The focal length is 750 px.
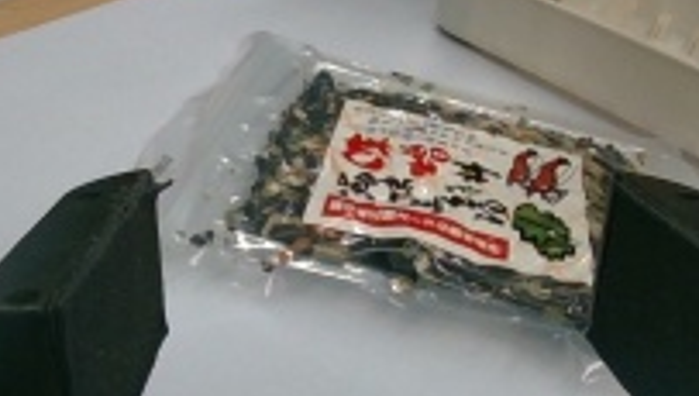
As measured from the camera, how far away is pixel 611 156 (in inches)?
15.11

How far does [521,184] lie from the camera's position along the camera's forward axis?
1.132 feet

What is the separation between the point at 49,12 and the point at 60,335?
44.0 centimetres

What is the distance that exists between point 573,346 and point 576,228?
6.0 cm

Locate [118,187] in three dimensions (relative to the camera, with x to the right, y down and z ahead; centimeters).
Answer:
(-3.1, -0.1, 10.0)

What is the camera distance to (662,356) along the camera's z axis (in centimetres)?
9.2

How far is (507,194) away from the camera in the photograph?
0.34 metres

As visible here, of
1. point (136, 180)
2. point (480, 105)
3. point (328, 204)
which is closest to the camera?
point (136, 180)

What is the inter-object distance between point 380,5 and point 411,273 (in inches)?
10.53

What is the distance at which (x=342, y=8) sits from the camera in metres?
0.49

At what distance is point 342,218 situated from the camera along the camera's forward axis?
0.31 meters

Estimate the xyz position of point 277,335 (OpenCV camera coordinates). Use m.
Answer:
(-0.027, 0.051, 0.273)

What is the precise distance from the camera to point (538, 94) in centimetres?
44.4

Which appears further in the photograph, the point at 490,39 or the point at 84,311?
the point at 490,39

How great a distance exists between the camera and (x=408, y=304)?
0.30 m

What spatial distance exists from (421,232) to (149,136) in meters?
0.14

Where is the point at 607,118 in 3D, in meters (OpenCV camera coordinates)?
(0.146, -0.044, 0.431)

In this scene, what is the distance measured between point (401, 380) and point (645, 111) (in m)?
0.23

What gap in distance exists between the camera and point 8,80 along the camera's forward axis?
0.37 meters

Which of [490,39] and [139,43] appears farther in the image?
[490,39]

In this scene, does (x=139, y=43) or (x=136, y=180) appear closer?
(x=136, y=180)

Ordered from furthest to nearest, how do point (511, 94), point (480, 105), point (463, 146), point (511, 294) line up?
point (511, 94) → point (480, 105) → point (463, 146) → point (511, 294)

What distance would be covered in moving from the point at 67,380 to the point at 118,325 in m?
0.01
